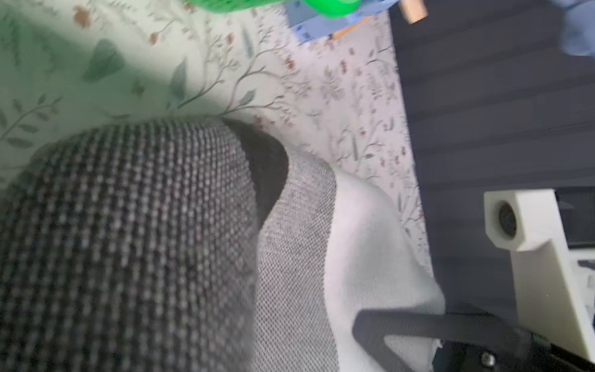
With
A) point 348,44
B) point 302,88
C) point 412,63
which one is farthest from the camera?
point 412,63

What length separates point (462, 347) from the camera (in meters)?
0.257

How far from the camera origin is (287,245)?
21.5 cm

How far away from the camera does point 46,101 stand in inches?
6.74

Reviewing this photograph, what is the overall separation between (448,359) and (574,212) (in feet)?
0.327

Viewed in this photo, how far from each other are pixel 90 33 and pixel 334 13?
0.143 meters

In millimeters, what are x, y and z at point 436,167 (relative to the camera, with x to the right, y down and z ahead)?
(208, -31, 727)

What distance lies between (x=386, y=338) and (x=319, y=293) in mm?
46

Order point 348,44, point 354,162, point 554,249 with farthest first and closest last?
point 348,44 → point 354,162 → point 554,249

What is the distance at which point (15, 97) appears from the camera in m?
0.158

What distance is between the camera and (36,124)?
16.6cm

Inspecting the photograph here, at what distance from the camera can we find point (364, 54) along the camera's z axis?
1.833 feet

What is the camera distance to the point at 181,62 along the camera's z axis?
0.259 metres

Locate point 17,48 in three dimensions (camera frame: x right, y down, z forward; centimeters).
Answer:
(-13.0, -6.1, 16.0)

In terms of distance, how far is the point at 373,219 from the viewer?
10.88 inches

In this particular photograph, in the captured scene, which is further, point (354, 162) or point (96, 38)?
point (354, 162)

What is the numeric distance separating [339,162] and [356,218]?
186 millimetres

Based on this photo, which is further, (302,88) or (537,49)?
(537,49)

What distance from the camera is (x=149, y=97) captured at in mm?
231

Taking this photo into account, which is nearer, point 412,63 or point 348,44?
point 348,44

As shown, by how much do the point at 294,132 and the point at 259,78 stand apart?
62 mm

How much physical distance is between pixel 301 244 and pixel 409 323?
7.3cm

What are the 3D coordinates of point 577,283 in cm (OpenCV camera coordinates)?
(14.1, 4.7, 26.6)
